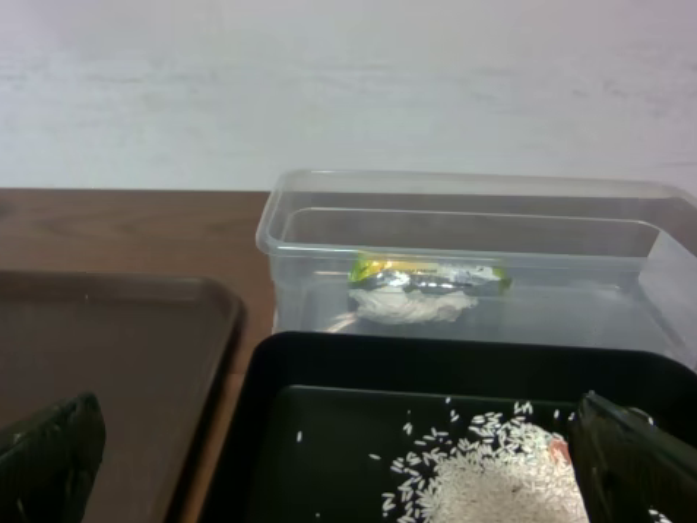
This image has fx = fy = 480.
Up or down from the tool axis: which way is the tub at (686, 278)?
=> down
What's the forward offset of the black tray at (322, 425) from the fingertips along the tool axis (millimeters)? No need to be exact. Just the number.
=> 157
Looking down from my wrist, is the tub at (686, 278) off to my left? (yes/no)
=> No.
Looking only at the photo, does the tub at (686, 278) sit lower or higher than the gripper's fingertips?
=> Higher.
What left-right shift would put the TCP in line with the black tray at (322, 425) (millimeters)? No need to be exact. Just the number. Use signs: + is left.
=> +6
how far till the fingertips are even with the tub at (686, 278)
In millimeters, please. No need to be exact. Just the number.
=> 184
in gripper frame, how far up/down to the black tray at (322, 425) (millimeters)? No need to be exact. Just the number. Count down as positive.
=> +148
